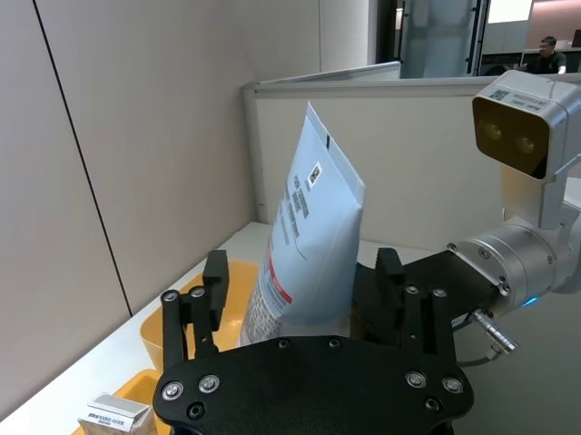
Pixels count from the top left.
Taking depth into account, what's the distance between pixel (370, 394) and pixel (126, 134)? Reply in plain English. Close to 56.0 centimeters.
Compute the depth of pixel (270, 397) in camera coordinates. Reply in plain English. The depth is 11.1 centimeters.
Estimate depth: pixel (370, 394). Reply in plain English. Looks like 11.3 centimeters.
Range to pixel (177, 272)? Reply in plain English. It's roughly 74.0 centimeters from the lens.
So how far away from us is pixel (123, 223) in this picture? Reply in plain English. Around 56.8 centimeters.
